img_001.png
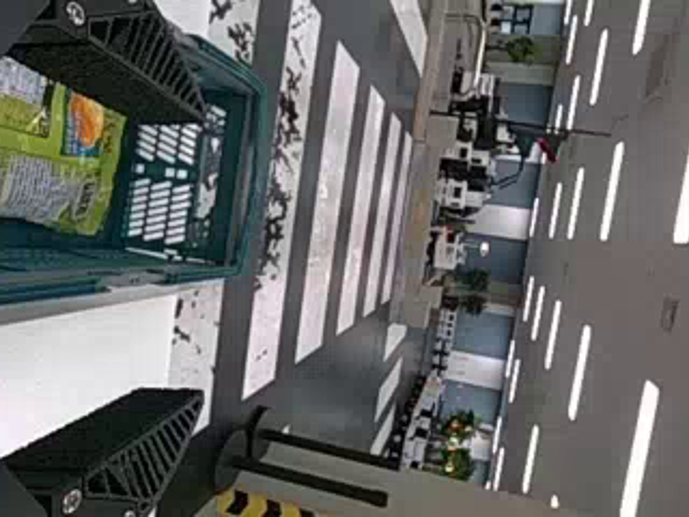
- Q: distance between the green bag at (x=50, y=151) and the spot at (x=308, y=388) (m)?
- 3.52 m
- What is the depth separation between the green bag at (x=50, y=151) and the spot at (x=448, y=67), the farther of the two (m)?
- 6.64 m
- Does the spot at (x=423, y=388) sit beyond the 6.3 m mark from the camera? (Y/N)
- Y
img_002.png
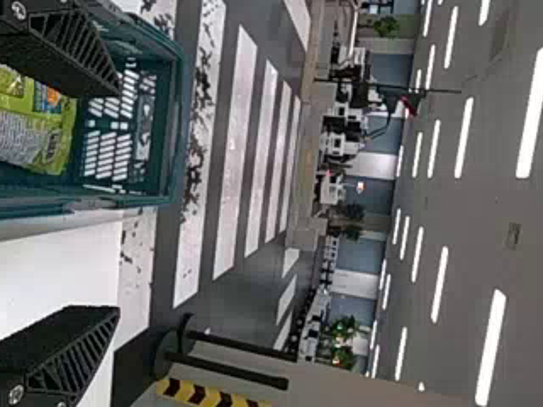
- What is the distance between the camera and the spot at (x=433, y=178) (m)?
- 7.75 m
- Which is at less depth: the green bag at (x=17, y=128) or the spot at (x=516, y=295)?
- the green bag at (x=17, y=128)
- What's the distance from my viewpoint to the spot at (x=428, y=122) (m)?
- 9.08 m
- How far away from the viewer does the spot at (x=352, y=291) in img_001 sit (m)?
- 4.50 m
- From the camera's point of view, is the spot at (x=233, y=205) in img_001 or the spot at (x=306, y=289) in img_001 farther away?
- the spot at (x=306, y=289) in img_001
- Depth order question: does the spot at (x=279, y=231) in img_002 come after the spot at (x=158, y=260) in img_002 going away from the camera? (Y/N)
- Y
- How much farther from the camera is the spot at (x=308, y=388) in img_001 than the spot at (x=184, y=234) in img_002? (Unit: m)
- 1.12 m
